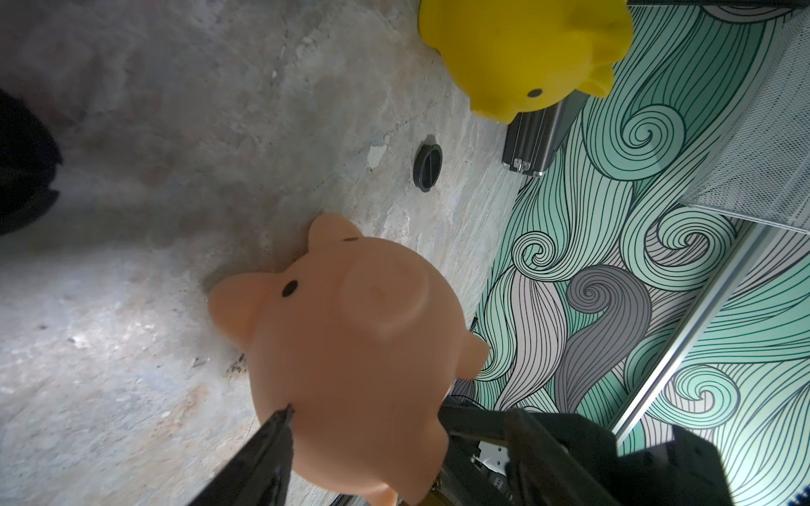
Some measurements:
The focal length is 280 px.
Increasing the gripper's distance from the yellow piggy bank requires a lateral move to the left.
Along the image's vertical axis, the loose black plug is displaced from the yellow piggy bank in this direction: down.
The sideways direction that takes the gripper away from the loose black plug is left.
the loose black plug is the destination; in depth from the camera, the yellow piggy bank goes farther
